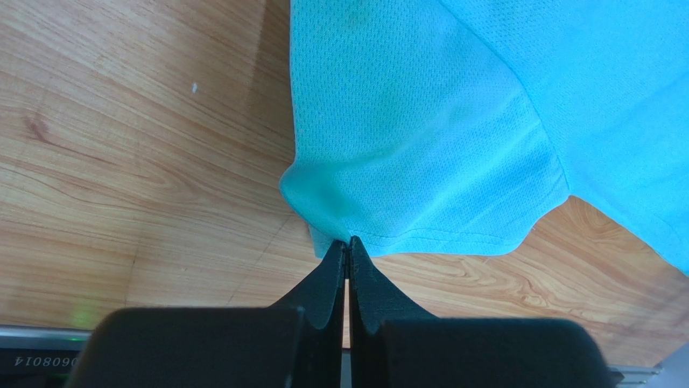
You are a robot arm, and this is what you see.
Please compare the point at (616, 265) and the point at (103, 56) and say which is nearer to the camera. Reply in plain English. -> The closer one is the point at (103, 56).
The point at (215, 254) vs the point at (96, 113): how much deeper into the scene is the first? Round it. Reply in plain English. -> Something like 0.05 m.
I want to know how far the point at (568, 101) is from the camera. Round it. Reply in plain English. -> Estimated at 0.17 m.
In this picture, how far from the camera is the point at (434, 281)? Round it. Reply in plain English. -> Its depth is about 0.22 m.
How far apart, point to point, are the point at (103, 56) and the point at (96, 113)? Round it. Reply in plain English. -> 0.02 m
